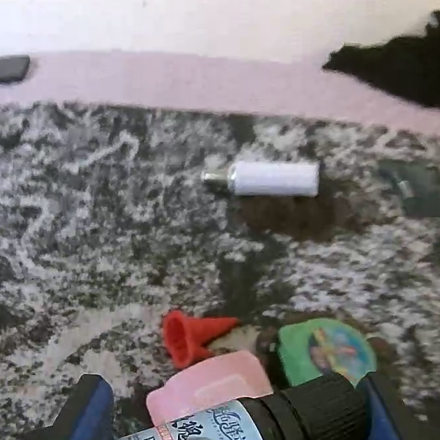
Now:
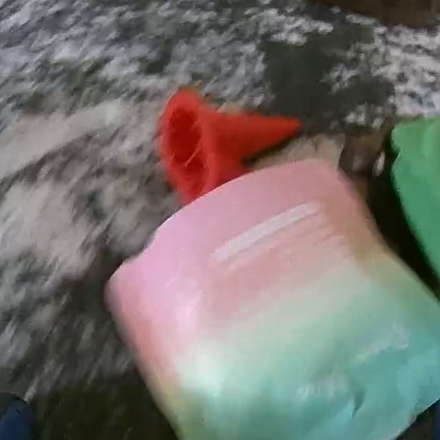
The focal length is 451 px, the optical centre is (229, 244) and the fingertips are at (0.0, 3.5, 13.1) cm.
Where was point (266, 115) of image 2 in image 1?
[218, 316]
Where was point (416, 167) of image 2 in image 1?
[289, 350]
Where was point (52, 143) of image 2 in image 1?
[105, 327]
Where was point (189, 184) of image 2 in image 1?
[179, 354]
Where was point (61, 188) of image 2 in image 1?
[113, 353]
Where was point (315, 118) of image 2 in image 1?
[245, 315]
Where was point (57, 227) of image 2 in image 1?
[114, 374]
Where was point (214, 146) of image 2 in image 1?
[191, 338]
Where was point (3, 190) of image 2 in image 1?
[82, 352]
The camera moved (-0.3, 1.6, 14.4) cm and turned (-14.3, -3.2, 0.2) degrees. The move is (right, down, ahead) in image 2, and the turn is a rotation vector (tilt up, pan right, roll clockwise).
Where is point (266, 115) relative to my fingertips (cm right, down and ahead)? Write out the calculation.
Match in image 1: (218, 316)
Lens distortion: small
Corrected for the turn = (218, 316) rotated by (14.3, 3.2, -0.2) degrees = (243, 203)
Disparity in y = 203 − 115 = 88 px
Pixels from centre = 203 − 244 = -41 px
Depth = (focal length × move down − pixels from centre × move ahead) / disparity = (451 × 1.6 − (-41) × 14.4) / 88 = (721.6 − (-590.4)) / 88 = 1312 / 88 = 14.9 cm
Right of the camera ≈ 1.3 cm
Down from the camera ≈ -4.4 cm
From the fingertips = (right, down, depth) − fingertips = (1.3, -4.4, 14.9) − (0.0, 3.5, 13.1) = (1.3, -7.9, 1.8) cm
Would closing now pinch that exact spot? no
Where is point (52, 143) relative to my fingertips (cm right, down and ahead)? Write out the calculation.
Match in image 1: (105, 327)
Lens distortion: too large to triangulate
Depth by eye ≈ 13.9 cm
Right of the camera ≈ -5.9 cm
Down from the camera ≈ -3.4 cm
From the fingertips = (right, down, depth) − fingertips = (-5.9, -3.4, 13.9) − (0.0, 3.5, 13.1) = (-5.9, -6.9, 0.8) cm
Would closing now pinch that exact spot? no
